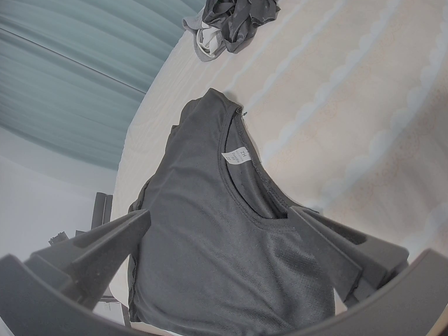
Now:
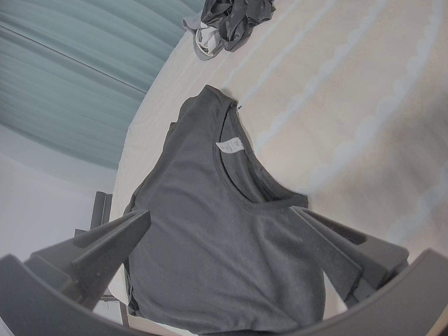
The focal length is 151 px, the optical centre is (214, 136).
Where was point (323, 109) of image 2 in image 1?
[335, 120]
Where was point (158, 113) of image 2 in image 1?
[158, 115]
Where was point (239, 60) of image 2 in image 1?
[243, 63]
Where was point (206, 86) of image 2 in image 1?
[210, 89]
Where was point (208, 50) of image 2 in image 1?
[210, 51]
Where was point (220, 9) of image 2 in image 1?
[223, 9]
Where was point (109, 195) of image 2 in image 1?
[110, 197]
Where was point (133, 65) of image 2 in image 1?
[132, 65]
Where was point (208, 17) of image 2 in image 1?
[210, 17]
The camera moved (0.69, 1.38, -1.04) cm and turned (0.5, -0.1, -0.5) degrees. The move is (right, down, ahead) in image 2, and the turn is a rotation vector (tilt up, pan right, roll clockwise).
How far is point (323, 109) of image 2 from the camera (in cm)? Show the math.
In image 1: (335, 120)
Lens distortion: too large to triangulate
Depth ≈ 13.0 cm
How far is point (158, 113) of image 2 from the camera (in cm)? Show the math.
In image 1: (158, 115)
Lens distortion: small
Corrected for the turn = (158, 115) rotated by (-0.5, 0.1, 0.5) degrees = (159, 116)
Disparity in y = 116 − 113 = 3 px, too small to triangulate
Depth ≈ 62.3 cm
